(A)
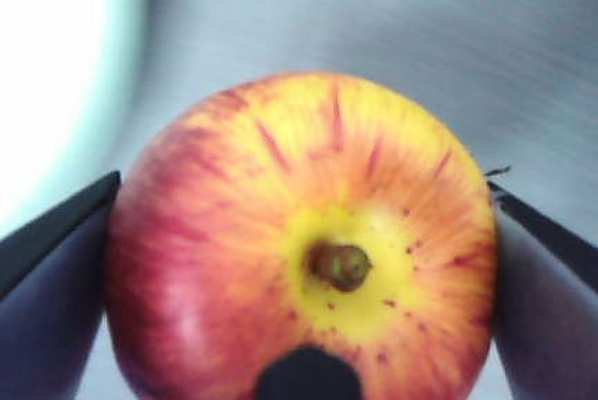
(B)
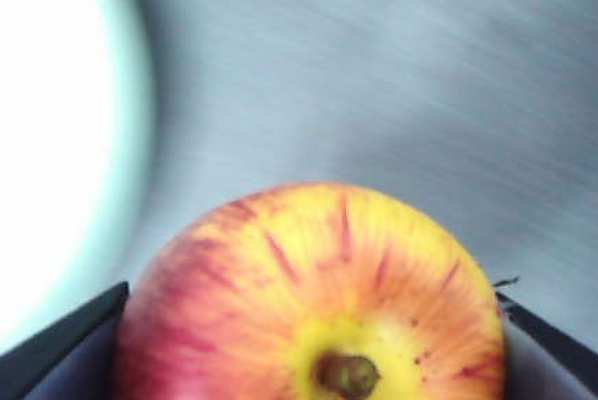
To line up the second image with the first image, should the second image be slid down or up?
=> up
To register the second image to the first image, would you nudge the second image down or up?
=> up
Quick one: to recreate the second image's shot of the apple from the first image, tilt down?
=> no
